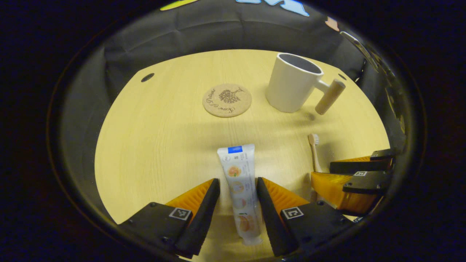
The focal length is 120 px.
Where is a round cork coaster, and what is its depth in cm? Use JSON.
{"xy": [227, 99], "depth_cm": 19.8}
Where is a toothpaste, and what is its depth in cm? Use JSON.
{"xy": [237, 155], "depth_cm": 14.1}
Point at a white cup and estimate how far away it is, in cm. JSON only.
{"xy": [296, 74], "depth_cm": 11.2}
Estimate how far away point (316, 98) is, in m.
0.216
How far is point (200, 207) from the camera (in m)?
0.076
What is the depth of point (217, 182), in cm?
13.0
